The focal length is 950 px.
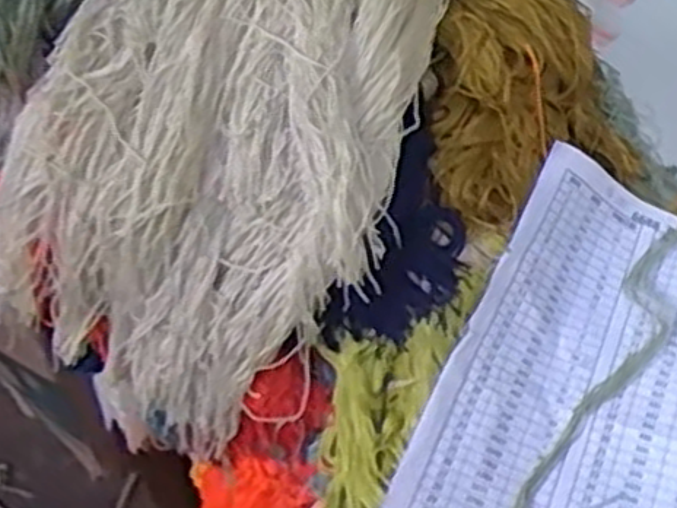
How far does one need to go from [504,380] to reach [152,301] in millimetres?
203

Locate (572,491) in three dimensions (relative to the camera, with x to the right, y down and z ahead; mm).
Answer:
(130, 131, 521)

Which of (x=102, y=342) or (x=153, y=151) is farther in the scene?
(x=102, y=342)

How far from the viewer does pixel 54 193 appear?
55.7 centimetres

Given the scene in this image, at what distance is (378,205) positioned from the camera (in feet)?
1.717

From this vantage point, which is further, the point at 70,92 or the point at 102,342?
the point at 102,342

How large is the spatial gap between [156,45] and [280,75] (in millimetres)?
72

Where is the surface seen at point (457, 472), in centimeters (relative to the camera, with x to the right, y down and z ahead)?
(6.8, 12.1, 53.5)

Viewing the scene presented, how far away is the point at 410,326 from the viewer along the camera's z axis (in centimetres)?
54.9

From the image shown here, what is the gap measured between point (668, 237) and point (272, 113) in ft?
0.863

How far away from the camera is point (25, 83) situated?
0.594 meters

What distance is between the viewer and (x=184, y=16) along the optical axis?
54.5 cm

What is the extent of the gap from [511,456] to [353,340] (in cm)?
11.3

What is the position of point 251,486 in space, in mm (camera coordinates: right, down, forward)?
(-61, 178, 785)

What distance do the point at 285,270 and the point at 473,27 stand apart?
0.577 ft

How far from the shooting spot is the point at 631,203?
595 mm

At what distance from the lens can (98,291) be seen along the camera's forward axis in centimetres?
57.6

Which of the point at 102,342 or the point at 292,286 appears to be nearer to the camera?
the point at 292,286

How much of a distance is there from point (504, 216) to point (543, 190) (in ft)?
0.113

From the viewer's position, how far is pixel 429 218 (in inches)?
21.52

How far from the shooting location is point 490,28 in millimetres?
545
